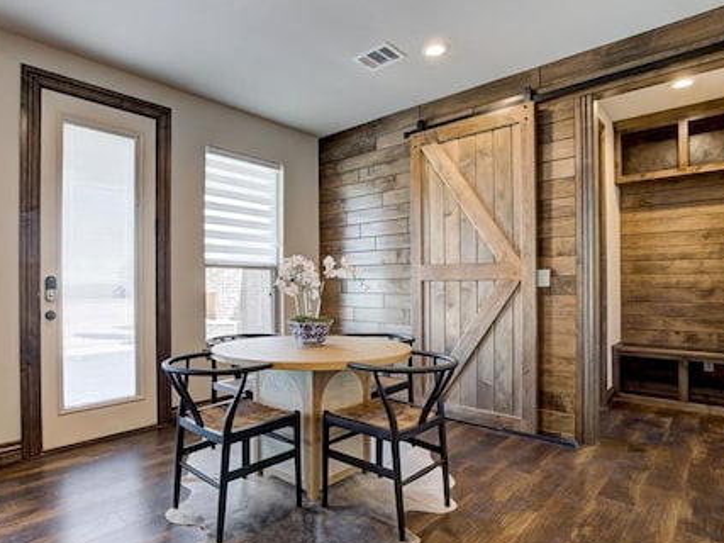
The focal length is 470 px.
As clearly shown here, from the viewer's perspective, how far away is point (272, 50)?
3.11 metres

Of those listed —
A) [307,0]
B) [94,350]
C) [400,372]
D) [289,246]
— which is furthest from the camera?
[289,246]

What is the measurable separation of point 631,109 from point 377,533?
4.12 meters

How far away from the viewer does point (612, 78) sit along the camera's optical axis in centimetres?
332

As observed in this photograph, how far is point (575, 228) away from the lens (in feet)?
11.1

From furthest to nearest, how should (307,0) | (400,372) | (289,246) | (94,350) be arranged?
(289,246), (94,350), (307,0), (400,372)

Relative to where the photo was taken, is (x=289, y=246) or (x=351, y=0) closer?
(x=351, y=0)

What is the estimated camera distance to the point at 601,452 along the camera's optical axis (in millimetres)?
3198

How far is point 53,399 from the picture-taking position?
9.32 feet

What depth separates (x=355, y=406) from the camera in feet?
8.06

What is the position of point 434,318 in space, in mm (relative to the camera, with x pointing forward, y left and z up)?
(3970, -577, -393)

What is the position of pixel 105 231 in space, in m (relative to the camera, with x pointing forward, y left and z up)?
(3.17, 1.81, 0.28)

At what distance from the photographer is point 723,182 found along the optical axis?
440cm

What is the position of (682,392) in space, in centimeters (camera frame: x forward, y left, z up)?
(434, -272, -106)

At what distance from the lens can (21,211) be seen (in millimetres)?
2750

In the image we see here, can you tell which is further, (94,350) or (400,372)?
(94,350)

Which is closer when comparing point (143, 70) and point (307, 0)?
point (307, 0)

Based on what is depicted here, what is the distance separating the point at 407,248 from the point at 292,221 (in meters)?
1.15

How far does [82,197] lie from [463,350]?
2993 millimetres

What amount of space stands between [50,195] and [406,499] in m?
2.82

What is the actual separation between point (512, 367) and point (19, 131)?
365 centimetres

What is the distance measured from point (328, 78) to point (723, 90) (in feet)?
10.1

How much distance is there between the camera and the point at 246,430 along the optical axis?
2055mm
